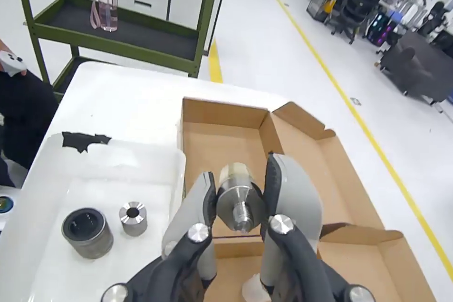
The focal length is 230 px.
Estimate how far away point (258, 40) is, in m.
2.432
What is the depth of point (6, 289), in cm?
24.7
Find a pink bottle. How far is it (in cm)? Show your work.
Position in the image: (105, 2)
Endpoints: (92, 3), (117, 3)
Size in pixels = 117 − 92 = 25 px
Real size ≈ 10.3 cm
Distance from the camera = focal length × real size ÷ size in pixels = 230 × 10.3 ÷ 25 = 94.8 cm
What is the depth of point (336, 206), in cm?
52.3
